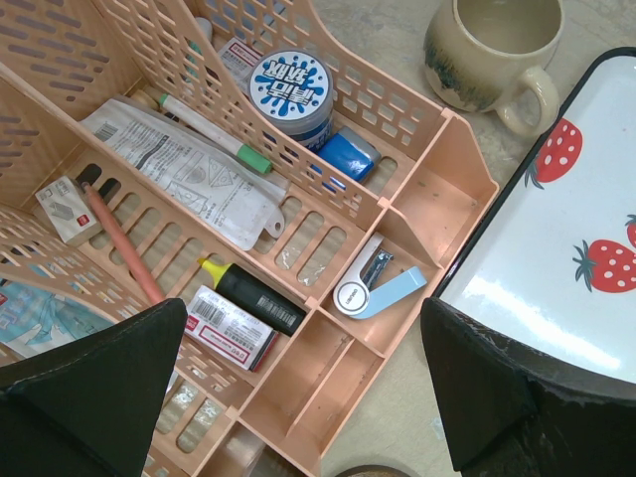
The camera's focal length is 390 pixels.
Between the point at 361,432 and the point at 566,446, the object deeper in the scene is the point at 361,432.
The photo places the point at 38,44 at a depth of 26.0 cm.
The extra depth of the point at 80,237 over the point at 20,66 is 6.3 cm.
